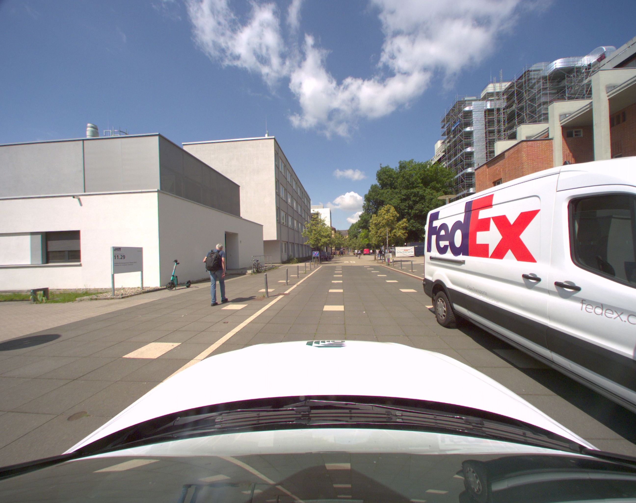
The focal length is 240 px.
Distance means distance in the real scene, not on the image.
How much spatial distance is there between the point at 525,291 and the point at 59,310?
435 inches

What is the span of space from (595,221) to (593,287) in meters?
0.84

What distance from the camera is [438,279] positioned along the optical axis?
495cm

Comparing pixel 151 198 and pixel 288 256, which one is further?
pixel 288 256

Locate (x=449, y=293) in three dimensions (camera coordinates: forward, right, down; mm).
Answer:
(4405, 2356, 799)

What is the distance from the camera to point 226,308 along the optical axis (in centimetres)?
661

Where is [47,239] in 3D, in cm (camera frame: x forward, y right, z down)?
(1146, -1321, -51)

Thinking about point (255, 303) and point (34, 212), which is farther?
point (34, 212)

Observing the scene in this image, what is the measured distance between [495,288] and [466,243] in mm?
956

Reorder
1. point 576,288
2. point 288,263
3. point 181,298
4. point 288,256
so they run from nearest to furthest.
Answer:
point 576,288, point 181,298, point 288,263, point 288,256

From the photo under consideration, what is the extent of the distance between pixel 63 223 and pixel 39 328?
9.04 metres

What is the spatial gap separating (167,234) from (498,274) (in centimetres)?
1276

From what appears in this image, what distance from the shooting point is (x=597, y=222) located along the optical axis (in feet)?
7.87

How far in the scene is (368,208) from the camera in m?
55.8

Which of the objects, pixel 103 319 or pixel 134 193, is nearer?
pixel 103 319

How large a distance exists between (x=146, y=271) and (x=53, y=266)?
15.0 feet

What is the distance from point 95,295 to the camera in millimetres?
9684

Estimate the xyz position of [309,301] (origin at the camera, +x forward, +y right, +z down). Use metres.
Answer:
(7.52, -0.40, 1.59)

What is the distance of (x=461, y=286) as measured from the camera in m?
4.05

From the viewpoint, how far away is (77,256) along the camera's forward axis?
42.5 ft

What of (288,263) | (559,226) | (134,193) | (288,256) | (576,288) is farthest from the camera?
(288,256)

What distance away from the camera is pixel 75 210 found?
36.4 feet

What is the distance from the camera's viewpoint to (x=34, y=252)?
11.3 metres
